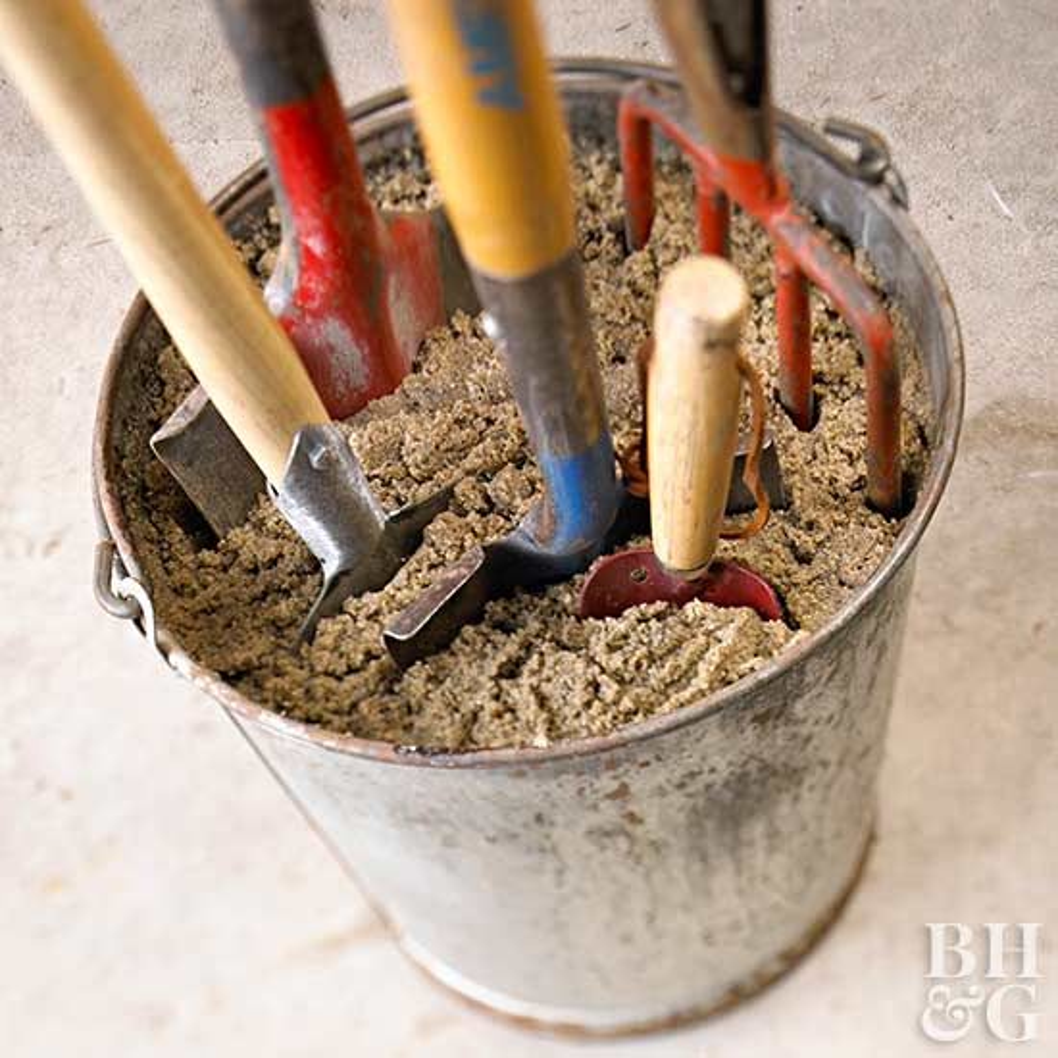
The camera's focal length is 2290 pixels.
Q1. Give me the depth of the metal bucket rim. Use a full sentence.
A1. The estimated depth of the metal bucket rim from the camera is 754mm.

Q2. Is the separation between the galvanized metal bucket and the camera under 1300mm?
A2. yep

Q3. am i right that pixel (197,783) is further from camera than the garden hand tool seen at (693,454)
A3. yep

